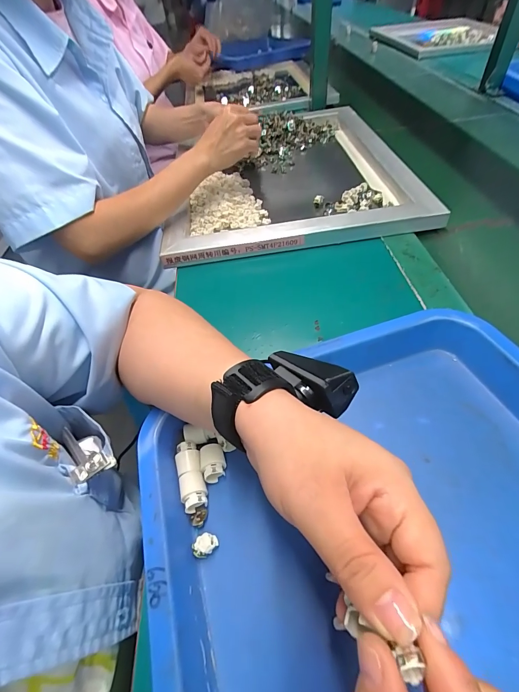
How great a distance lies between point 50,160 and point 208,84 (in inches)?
42.56

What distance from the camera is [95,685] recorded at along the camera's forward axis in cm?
18.1

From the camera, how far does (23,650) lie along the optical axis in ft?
0.49

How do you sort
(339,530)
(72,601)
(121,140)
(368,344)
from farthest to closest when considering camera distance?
1. (121,140)
2. (368,344)
3. (72,601)
4. (339,530)

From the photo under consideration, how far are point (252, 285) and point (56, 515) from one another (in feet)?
1.38

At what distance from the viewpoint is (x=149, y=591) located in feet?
0.68

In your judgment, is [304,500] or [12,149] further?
[12,149]

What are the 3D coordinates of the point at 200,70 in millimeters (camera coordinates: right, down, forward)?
(-188, -884, 1049)

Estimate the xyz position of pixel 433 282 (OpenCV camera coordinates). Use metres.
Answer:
(0.220, -0.080, 0.411)

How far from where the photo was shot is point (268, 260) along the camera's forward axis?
499mm

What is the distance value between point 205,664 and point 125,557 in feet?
0.27

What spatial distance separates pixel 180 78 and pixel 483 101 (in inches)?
38.00

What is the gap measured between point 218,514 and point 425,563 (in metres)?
0.17

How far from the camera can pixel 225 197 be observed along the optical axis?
1.854 ft

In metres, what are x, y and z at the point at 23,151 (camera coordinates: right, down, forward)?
(-0.276, -0.228, 0.382)

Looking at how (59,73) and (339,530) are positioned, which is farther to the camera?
(59,73)

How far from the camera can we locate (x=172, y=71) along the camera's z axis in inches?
44.69

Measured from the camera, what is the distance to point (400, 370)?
13.26 inches

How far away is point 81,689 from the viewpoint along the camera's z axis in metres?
0.17

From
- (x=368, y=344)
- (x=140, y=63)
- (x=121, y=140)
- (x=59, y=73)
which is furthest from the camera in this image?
(x=140, y=63)

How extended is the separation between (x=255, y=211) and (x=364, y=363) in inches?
13.60

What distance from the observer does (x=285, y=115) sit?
73.7cm

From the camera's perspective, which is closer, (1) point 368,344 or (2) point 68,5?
(1) point 368,344
